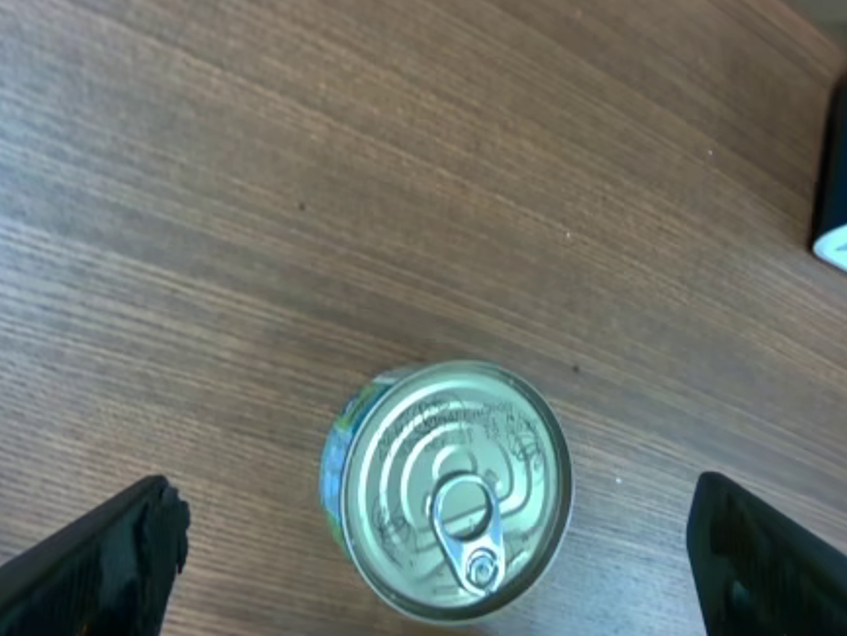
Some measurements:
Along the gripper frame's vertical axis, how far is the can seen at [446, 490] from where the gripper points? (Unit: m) Down: 0.064 m.
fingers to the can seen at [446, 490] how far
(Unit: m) Around 0.094 m.
